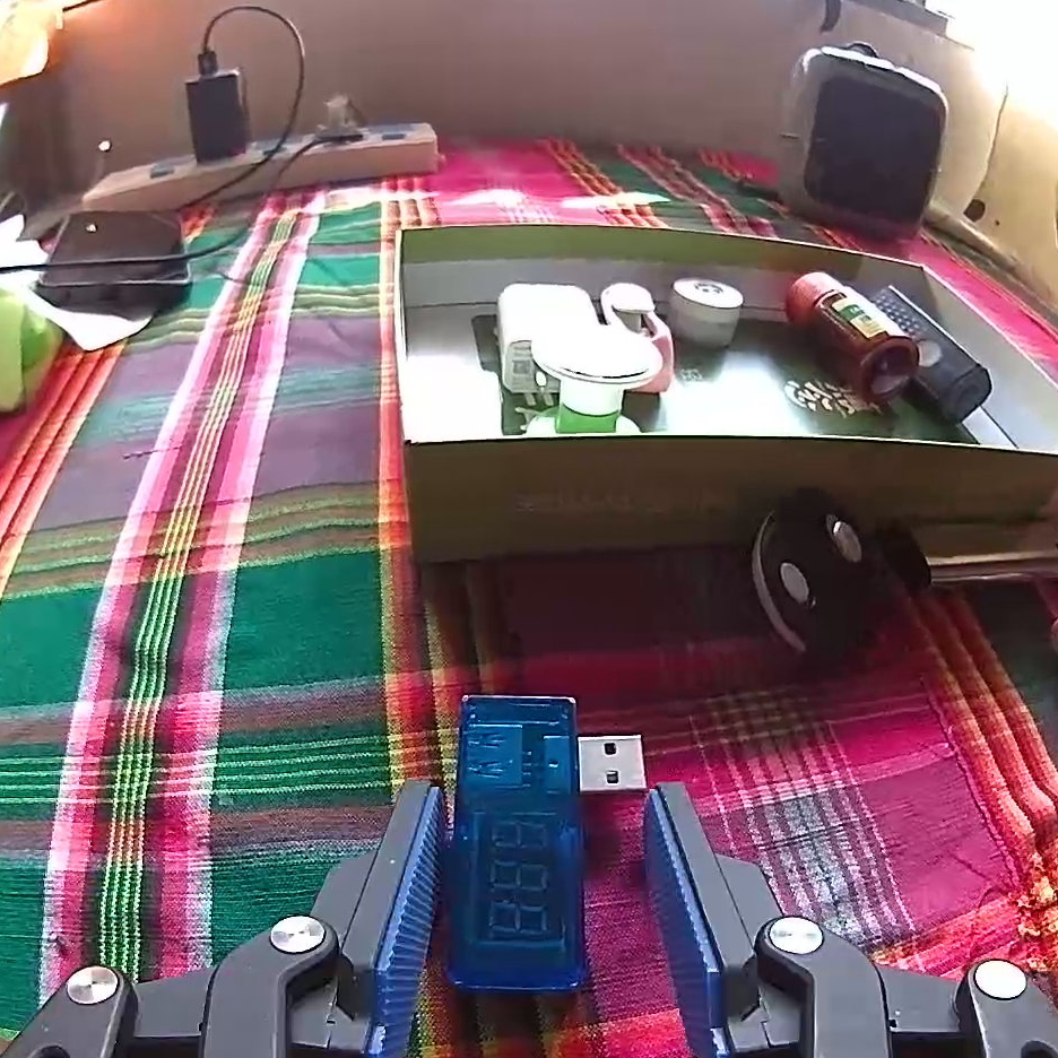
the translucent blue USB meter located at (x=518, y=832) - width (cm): 2.2
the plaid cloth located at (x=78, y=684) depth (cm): 14.0
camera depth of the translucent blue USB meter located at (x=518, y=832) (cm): 11.5
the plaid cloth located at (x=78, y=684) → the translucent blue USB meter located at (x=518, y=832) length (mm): 111
